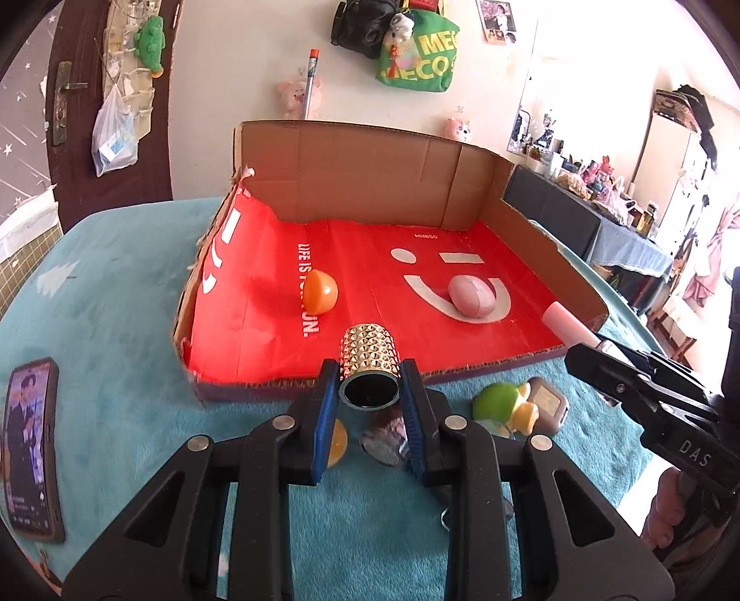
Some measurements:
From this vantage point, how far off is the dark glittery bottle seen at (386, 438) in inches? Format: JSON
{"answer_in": 5.8}

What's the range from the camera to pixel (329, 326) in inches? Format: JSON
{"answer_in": 9.1}

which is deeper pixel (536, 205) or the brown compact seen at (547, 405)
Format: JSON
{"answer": "pixel (536, 205)"}

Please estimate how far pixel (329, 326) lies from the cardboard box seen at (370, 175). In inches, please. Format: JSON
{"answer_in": 8.4}

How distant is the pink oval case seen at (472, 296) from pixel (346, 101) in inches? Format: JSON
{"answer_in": 46.8}

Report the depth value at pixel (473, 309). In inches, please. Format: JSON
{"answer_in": 10.2}

